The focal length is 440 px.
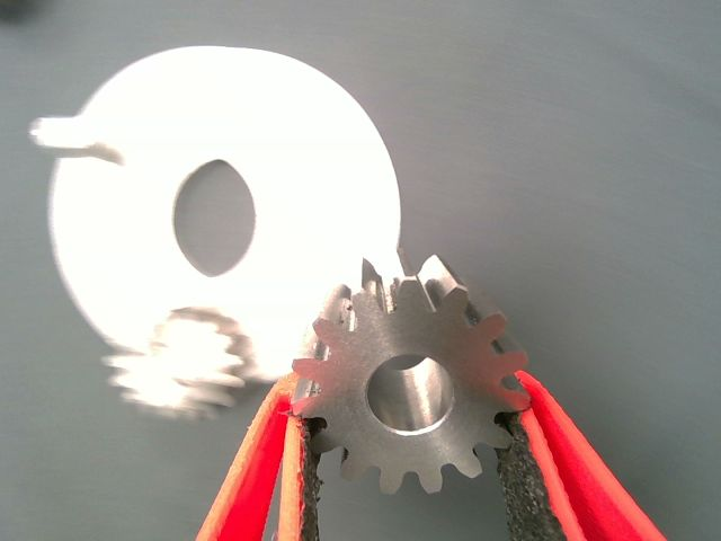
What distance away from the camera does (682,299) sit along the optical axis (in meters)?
0.165

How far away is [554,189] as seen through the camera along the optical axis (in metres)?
0.168

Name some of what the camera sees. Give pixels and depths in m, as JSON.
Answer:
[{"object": "disc", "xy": [303, 168], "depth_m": 0.172}]

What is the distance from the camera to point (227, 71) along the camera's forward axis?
0.174 m

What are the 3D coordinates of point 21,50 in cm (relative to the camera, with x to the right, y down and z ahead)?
(-15.2, -10.2, 19.2)

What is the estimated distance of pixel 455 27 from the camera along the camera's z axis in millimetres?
169

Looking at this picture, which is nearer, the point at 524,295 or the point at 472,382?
the point at 472,382

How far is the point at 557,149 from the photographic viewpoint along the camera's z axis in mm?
167

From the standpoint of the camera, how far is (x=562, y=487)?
6.8 cm

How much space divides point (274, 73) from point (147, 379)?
0.131m

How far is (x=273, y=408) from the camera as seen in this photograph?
0.078 meters

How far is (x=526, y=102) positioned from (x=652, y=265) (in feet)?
0.261

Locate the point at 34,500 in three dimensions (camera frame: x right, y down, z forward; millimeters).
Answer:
(-153, 103, 200)

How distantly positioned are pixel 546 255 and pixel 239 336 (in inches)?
5.02

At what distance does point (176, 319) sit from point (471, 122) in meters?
0.144

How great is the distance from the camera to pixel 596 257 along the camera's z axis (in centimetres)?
16.8

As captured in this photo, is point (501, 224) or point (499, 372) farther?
point (501, 224)

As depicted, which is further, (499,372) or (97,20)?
(97,20)
